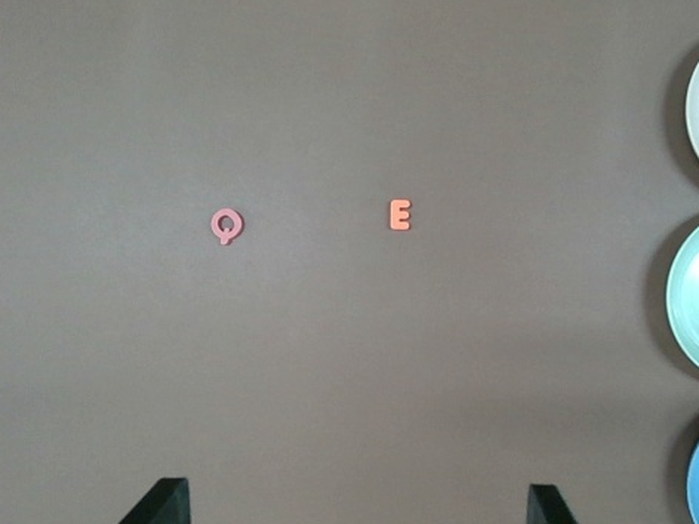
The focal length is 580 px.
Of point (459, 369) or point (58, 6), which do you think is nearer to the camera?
point (459, 369)

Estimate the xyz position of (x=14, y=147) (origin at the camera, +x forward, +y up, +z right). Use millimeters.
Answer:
(662, 124, -365)

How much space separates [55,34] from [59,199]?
0.18m

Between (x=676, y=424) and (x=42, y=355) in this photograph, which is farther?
(x=42, y=355)

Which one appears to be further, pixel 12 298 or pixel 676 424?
pixel 12 298

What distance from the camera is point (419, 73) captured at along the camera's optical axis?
0.64 m

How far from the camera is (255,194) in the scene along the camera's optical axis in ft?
2.11

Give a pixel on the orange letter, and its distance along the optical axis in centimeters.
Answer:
[399, 213], 62.8 centimeters

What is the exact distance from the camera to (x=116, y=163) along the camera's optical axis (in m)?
0.65

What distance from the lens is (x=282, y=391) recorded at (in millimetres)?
634

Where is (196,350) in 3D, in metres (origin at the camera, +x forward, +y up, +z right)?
(0.642, -0.098, -0.168)

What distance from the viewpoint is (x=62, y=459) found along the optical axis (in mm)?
649

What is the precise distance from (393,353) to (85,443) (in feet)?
1.17

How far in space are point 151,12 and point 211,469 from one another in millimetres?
506

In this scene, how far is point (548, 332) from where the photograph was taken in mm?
617

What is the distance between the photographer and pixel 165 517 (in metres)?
0.14

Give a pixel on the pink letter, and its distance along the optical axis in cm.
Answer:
(225, 224), 64.1 cm

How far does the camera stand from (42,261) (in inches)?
25.84

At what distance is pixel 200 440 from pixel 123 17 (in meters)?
0.47
